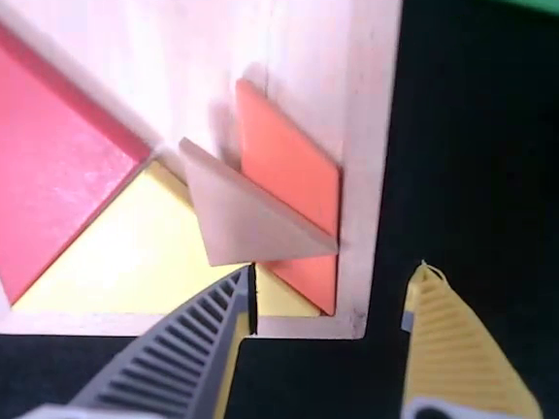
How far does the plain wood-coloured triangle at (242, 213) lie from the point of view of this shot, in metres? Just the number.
0.119
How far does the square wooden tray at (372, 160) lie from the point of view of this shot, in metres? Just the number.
0.116
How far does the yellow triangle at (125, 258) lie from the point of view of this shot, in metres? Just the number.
0.132
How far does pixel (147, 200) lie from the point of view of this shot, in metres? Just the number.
0.123
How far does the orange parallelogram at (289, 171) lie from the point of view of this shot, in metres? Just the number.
0.118
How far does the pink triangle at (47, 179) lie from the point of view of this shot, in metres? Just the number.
0.120
